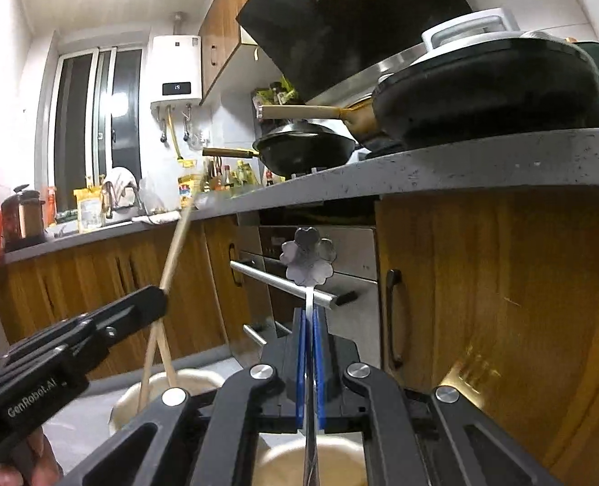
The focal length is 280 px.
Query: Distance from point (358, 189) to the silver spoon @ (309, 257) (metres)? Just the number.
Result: 0.225
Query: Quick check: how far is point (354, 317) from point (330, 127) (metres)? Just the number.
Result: 0.757
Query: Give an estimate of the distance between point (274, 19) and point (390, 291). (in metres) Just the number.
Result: 1.171
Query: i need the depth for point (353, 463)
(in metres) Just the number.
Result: 0.116
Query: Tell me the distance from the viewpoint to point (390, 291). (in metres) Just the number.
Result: 0.337
